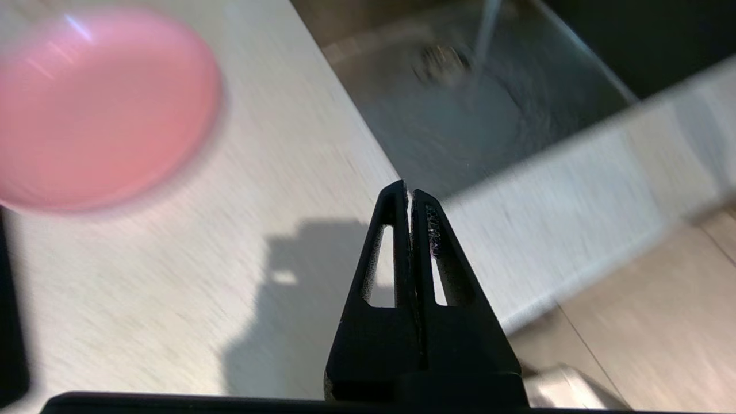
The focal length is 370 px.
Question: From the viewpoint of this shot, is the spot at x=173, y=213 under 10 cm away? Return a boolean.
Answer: False

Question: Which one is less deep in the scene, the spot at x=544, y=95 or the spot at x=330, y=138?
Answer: The spot at x=330, y=138.

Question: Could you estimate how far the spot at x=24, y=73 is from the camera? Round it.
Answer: 33 cm.

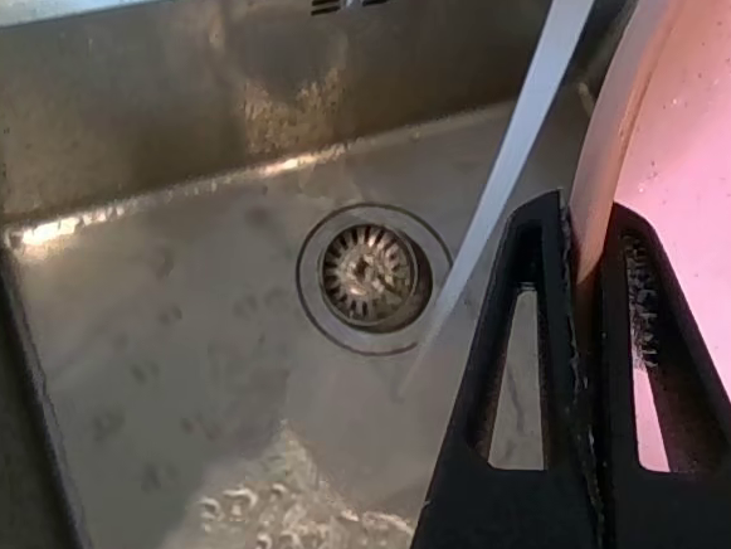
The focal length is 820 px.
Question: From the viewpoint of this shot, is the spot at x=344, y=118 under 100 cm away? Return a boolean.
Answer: True

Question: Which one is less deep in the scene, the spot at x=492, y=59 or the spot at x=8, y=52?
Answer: The spot at x=8, y=52.

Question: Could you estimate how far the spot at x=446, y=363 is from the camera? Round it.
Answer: 62 cm.

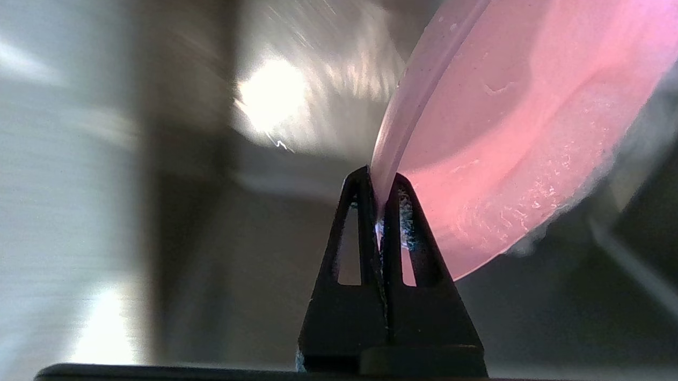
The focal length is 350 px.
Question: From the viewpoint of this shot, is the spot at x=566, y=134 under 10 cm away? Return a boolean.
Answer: False

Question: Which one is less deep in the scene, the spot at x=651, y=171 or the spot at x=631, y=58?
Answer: The spot at x=631, y=58.

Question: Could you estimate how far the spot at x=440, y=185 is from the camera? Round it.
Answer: 16 cm.

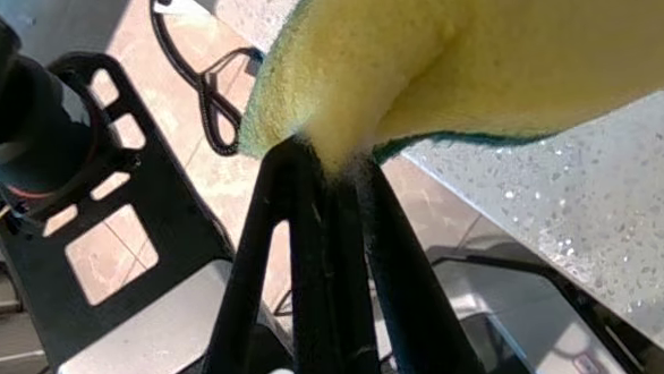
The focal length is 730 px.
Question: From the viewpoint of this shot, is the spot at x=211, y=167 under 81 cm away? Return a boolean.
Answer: False

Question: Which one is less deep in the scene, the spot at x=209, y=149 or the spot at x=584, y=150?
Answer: The spot at x=584, y=150.

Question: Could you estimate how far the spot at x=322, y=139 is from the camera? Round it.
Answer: 11 cm.

